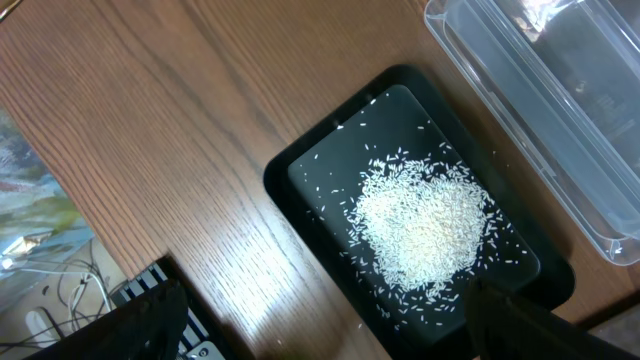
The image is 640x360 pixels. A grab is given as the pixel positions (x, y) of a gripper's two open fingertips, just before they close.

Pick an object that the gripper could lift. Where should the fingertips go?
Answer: [[540, 248], [569, 306]]

